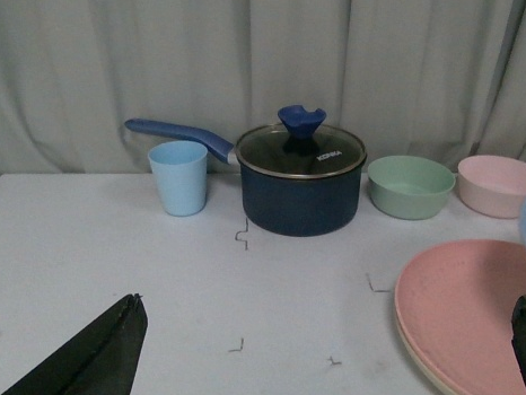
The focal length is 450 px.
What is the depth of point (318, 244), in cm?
55.8
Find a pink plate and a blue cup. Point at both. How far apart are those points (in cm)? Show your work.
Pink plate: at (457, 292), depth: about 46.0 cm
Blue cup: at (177, 160), depth: about 61.4 cm
Difference in the image plane: about 35.4 cm
Depth difference = 61.4 - 46.0 = 15.4 cm
Total distance = sqrt(difference in the image plane^2 + depth difference^2) = sqrt(35.4^2 + 15.4^2) = 38.6 cm
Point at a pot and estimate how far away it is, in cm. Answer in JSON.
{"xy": [315, 158], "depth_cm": 54.9}
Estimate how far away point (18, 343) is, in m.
0.421
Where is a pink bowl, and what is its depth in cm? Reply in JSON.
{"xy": [498, 192], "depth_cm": 58.7}
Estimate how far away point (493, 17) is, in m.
0.564
